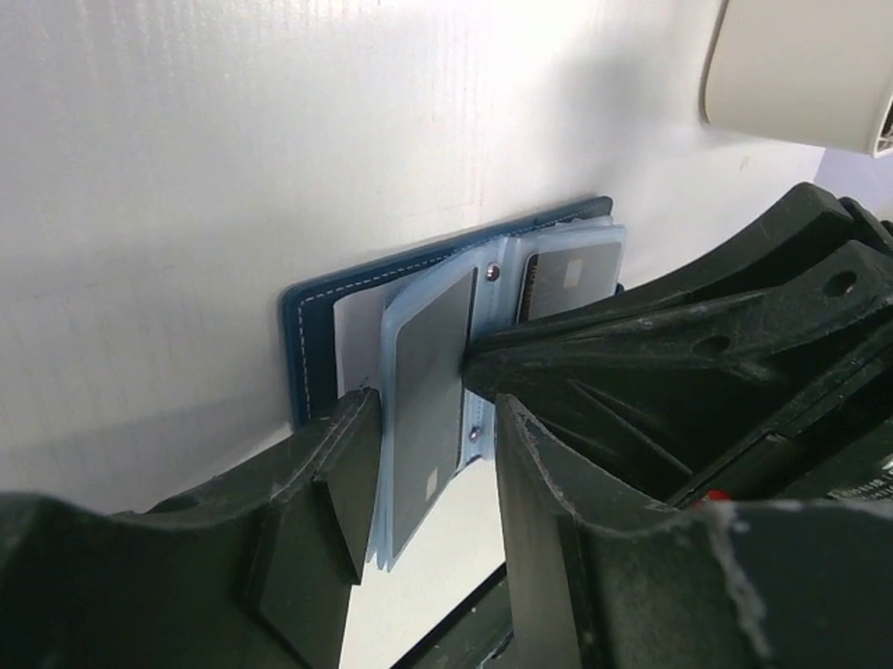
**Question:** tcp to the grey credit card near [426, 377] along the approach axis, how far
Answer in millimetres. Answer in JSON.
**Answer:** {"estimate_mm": 14}

